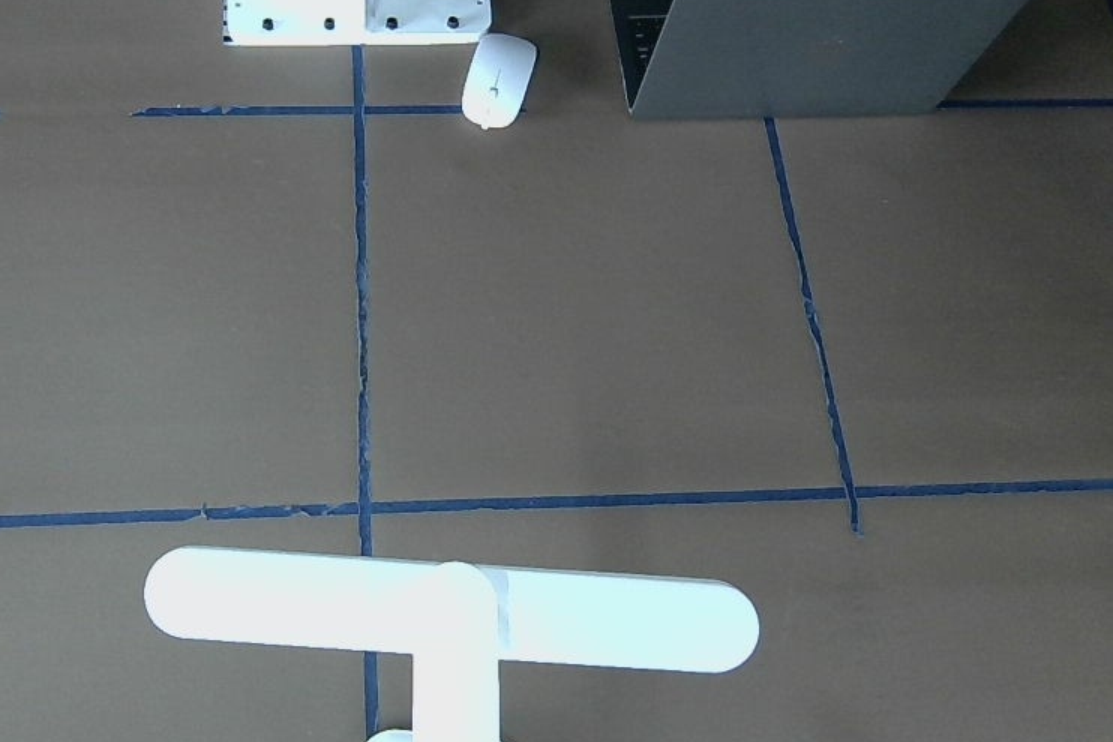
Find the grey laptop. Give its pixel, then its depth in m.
(713, 32), 0.877 m
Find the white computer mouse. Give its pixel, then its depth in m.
(498, 75), 0.992 m
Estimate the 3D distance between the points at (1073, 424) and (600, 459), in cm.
41.5
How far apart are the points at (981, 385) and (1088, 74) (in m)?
0.40
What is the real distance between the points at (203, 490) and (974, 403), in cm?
66.0
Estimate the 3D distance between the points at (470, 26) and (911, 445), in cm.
56.9
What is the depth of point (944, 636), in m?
0.81
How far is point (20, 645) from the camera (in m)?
0.78
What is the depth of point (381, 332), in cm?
90.2
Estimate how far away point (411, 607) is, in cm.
46.7
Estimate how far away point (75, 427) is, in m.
0.85
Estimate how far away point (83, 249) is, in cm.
92.2
